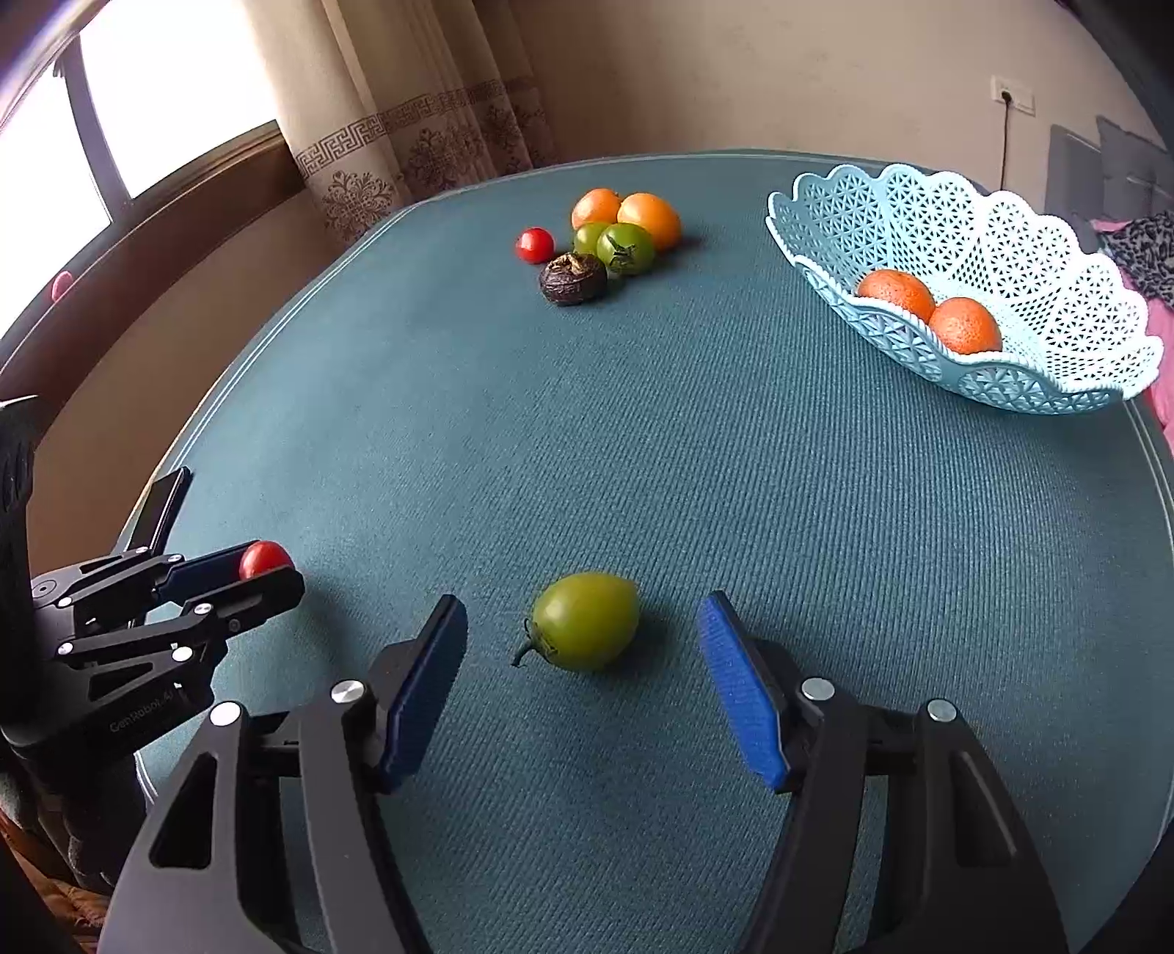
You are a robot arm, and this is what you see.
<question>With pixel x increasing to the right, is the red tomato at (266, 555)'s x-coordinate minus the image centre's x negative or positive?</question>
<answer>negative</answer>
<question>Should a person facing the camera turn left to look at the light blue lattice basket at (886, 220)?</question>
<answer>yes</answer>
<question>Moving the red tomato at (266, 555) only sideways to close the gap with the green tomato at (585, 617), does it go right or left?</question>
<answer>right</answer>
